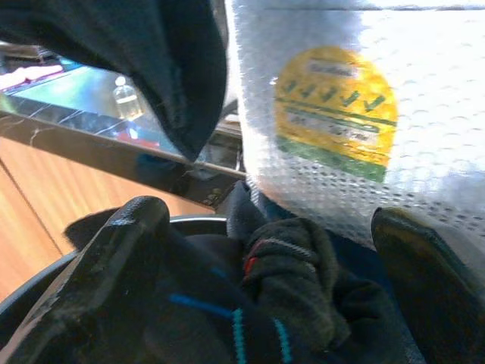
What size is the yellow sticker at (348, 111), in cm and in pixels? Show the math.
True size ~ 7.8 cm
Opposite edges: (276, 91), (395, 125)
Size in pixels = sqrt((395 - 276)**2 + (125 - 91)**2) = 124 px
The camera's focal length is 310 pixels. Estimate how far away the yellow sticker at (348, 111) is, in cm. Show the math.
Depth = focal length * true size / size in pixels = 310 * 7.8 / 124 = 19.5 cm
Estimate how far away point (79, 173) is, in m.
0.70
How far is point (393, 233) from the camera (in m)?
0.09
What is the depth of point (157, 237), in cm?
8.7
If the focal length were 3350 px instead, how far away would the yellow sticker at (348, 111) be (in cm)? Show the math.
Depth = focal length * true size / size in pixels = 3350 * 7.8 / 124 = 210.7 cm
